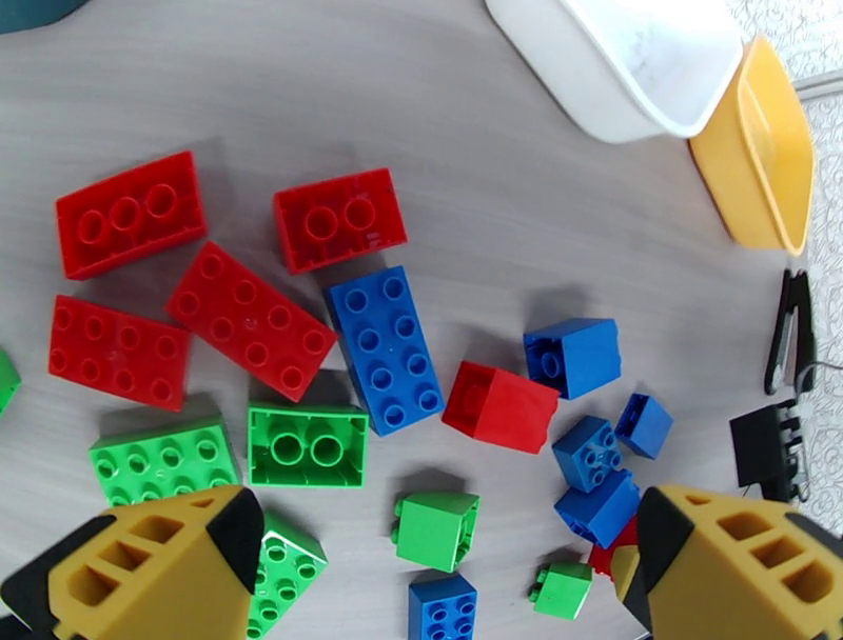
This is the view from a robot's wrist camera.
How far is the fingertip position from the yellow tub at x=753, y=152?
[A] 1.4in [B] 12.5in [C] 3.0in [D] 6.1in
B
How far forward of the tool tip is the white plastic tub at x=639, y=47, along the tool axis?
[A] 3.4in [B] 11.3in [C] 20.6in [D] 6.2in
B
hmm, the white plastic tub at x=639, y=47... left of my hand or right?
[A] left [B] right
B
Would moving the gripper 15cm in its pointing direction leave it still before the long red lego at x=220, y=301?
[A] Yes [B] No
B
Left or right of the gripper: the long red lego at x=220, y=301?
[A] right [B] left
B
